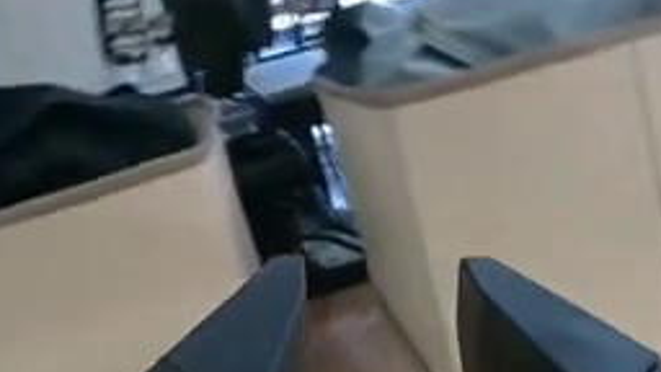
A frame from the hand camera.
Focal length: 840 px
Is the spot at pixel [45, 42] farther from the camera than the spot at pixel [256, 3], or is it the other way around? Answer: spot at pixel [45, 42]
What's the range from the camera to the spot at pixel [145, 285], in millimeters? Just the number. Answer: 454
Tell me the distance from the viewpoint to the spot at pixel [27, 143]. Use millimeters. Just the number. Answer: 457
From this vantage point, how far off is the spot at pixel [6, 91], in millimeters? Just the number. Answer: 470
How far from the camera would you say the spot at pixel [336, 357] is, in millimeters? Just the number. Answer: 649
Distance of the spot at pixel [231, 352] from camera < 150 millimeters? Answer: yep
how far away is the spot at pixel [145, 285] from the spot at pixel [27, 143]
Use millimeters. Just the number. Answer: 102
